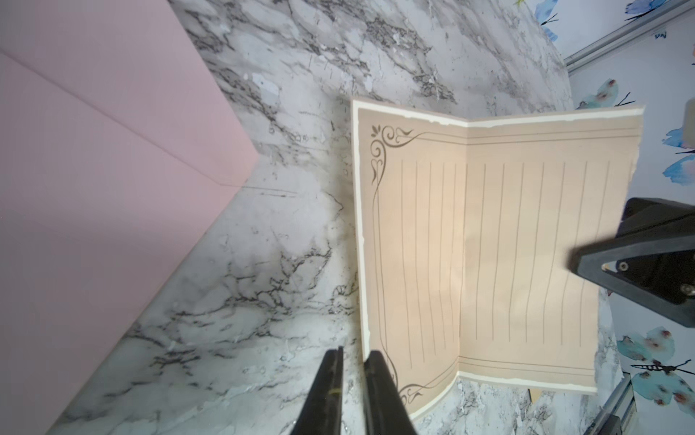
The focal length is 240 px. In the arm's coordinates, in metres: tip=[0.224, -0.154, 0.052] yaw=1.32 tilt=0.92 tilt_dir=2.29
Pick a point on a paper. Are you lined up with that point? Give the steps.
Paper: pixel (481, 198)
Going straight down, the gripper lands at: (304, 341)
Error right in the picture ≈ 0.107 m
Error up in the picture ≈ 0.081 m
Picture right, in the arm's axes = (cos(yaw), sin(yaw)) = (cos(1.32), sin(1.32)) = (0.248, 0.969)
Picture up, in the arm's axes = (-sin(yaw), cos(yaw)) = (-0.969, 0.248)
Move = error right × picture right + error up × picture up = 0.107 × (0.248, 0.969) + 0.081 × (-0.969, 0.248) = (-0.052, 0.124) m
New position = tip + move = (0.224, -0.154) + (-0.052, 0.124) = (0.172, -0.030) m
Distance to move = √((-0.052)² + 0.124²) = 0.134 m
Lined up (within 0.02 m)? 0.134 ≥ 0.02, so no
